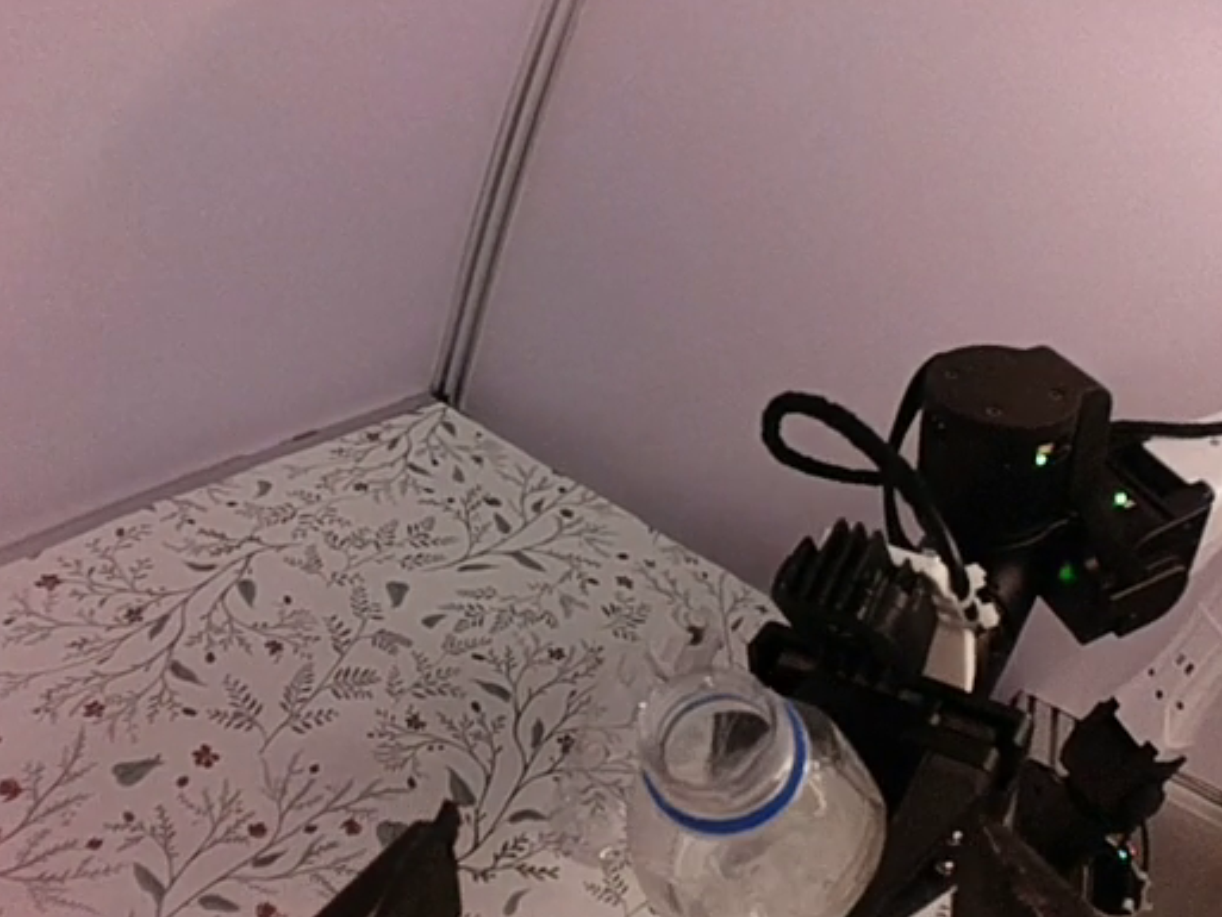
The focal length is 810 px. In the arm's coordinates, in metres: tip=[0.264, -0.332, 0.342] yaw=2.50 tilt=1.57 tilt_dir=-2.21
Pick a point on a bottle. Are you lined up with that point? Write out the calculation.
Bottle: at (756, 815)
Where the gripper would land if it went straight down: below the image
Gap right in the image ≈ 0.020 m
Gap up in the image ≈ 0.032 m
Image right, in the arm's axes = (cos(yaw), sin(yaw)) = (cos(2.50), sin(2.50)) = (-0.801, 0.598)
Image up, in the arm's axes = (-sin(yaw), cos(yaw)) = (-0.598, -0.801)
Move = gap right × image right + gap up × image up = 0.020 × (-0.801, 0.598) + 0.032 × (-0.598, -0.801) = (-0.035, -0.014) m
Goal = tip + move = (0.264, -0.332) + (-0.035, -0.014) = (0.229, -0.346) m
Length of the move = √((-0.035)² + (-0.014)²) = 0.038 m
Lined up (within 0.02 m)? 0.038 ≥ 0.02, so no
